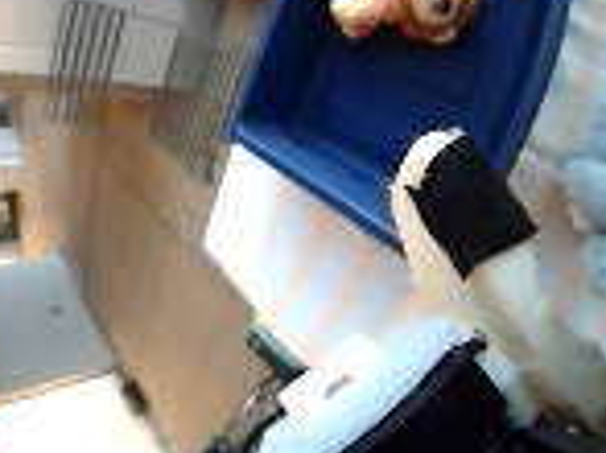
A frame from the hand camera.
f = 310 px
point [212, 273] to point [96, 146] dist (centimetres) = 177
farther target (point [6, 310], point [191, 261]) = point [6, 310]
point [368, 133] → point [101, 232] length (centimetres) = 291
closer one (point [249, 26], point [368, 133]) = point [368, 133]
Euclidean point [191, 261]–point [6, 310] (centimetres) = 288
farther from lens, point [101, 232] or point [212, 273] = point [101, 232]
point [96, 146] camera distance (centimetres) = 232
